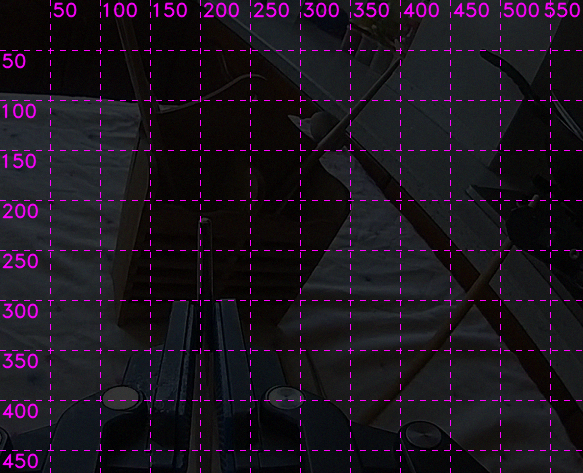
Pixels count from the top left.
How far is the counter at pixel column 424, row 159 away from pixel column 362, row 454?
About 71.5 cm
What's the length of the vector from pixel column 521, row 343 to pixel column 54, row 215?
About 56.1 cm
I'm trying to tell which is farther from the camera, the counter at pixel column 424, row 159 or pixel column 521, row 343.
The counter at pixel column 424, row 159
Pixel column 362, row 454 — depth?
About 7.3 cm
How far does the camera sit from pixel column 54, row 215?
About 36.8 cm
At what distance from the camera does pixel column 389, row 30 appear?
About 125.5 cm
